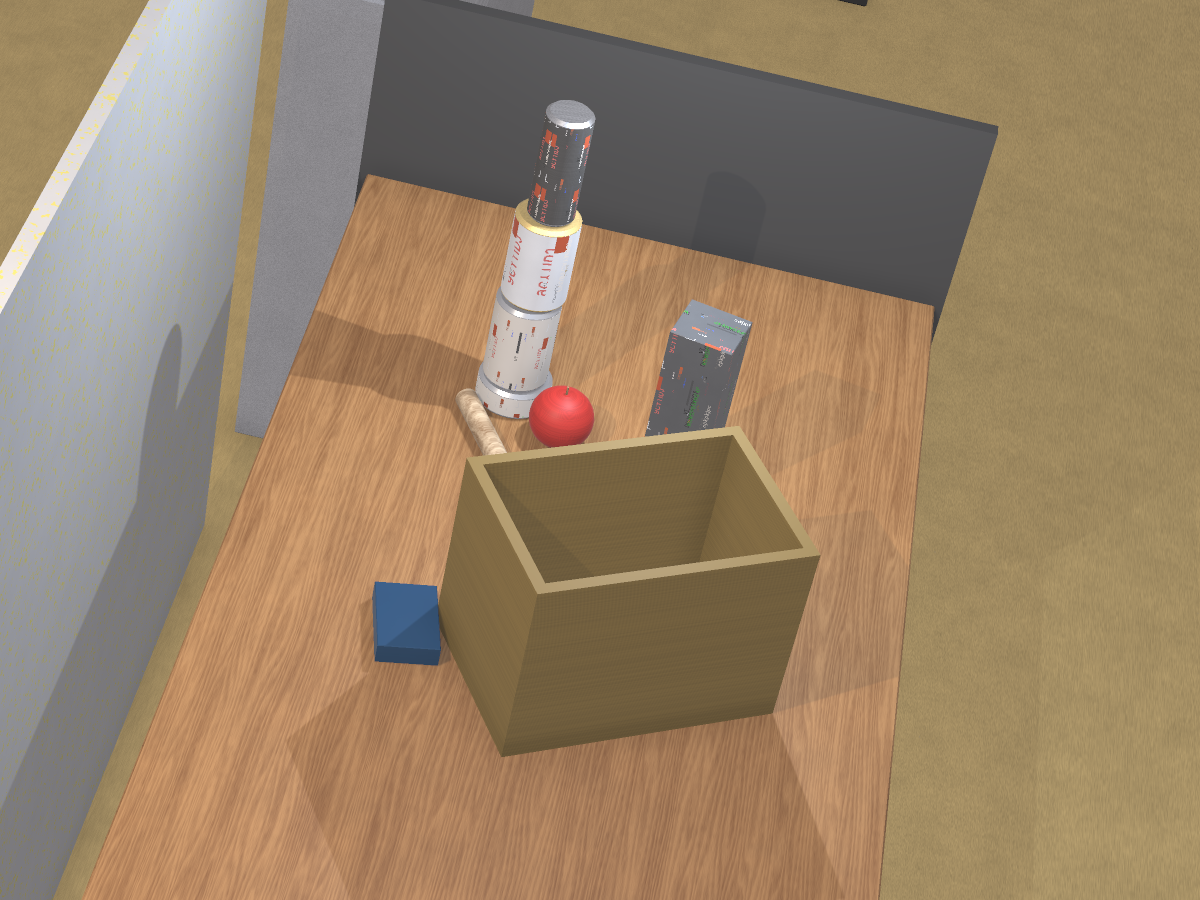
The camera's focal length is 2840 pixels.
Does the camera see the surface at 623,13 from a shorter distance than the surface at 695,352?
No
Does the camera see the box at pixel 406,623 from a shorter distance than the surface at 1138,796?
Yes
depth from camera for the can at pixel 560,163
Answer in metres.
3.01 m
